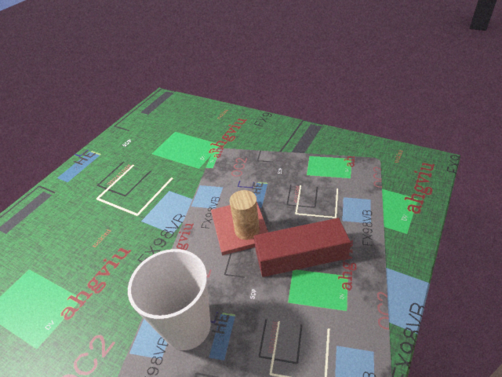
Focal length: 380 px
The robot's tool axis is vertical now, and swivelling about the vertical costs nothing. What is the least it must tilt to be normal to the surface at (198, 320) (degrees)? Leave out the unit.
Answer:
83
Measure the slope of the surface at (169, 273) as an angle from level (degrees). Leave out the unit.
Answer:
83
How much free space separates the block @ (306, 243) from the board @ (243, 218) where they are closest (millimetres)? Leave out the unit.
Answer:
8
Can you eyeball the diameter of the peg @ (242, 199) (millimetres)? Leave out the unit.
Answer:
35
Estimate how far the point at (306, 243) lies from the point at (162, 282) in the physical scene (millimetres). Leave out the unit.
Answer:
179
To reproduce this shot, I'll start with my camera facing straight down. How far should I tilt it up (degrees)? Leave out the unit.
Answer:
46
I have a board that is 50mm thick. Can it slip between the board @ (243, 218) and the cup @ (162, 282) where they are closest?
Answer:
yes
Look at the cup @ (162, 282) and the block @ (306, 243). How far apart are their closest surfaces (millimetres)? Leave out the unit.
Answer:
77
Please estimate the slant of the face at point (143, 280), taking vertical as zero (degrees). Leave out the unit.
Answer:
7
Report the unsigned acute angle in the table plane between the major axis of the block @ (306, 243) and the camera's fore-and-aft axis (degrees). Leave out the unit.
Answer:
84
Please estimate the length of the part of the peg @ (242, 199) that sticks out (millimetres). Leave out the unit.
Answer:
61
